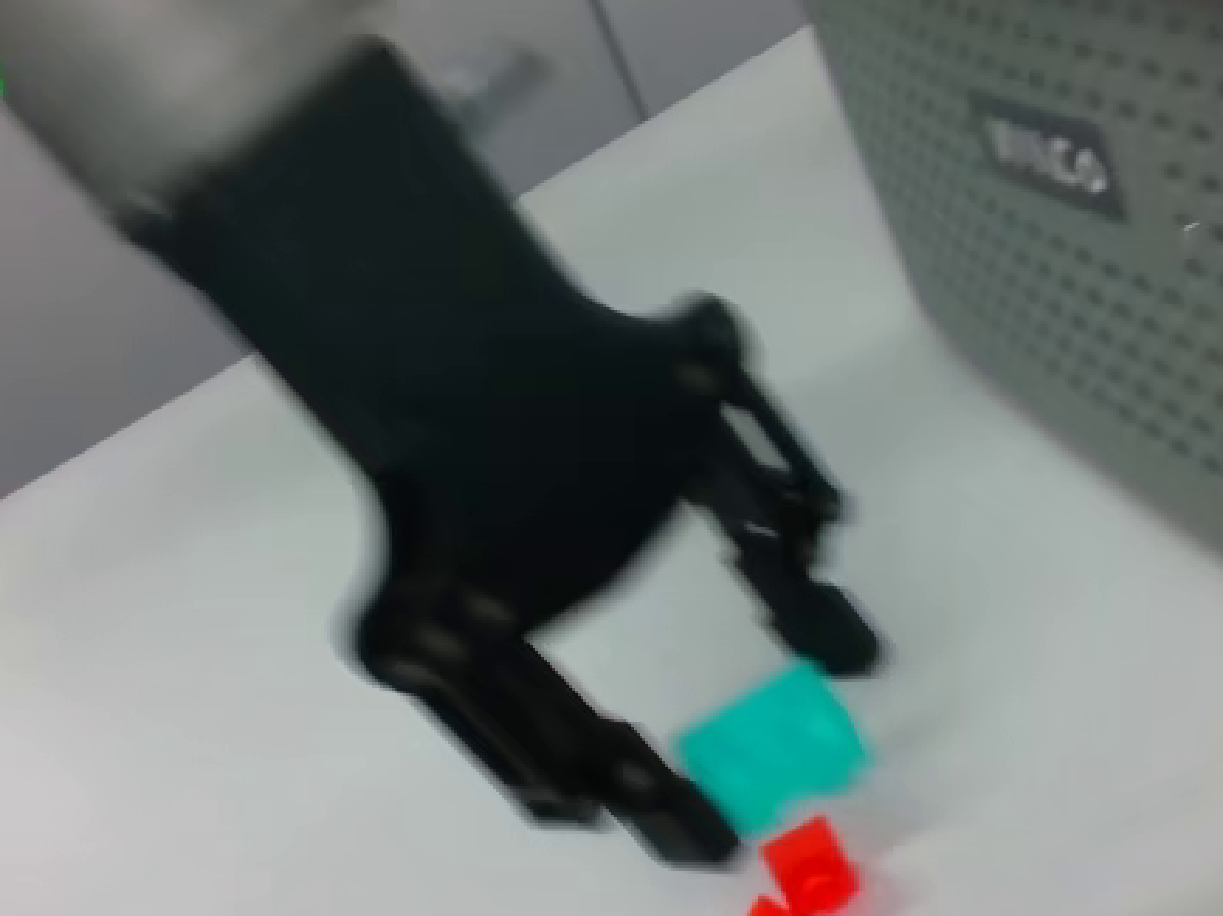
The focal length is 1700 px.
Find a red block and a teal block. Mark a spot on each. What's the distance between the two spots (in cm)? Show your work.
Red block: pixel (818, 880), depth ≈ 35.3 cm
Teal block: pixel (781, 748), depth ≈ 34.2 cm
Offset across the image ≈ 3.0 cm
Depth offset = 35.3 - 34.2 = 1.1 cm
Straight-line distance = √(offset across the image² + depth offset²) = √(3.0² + 1.1²) = 3.2 cm
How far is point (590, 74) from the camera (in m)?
0.841
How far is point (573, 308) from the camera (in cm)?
28.6
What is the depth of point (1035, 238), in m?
0.380
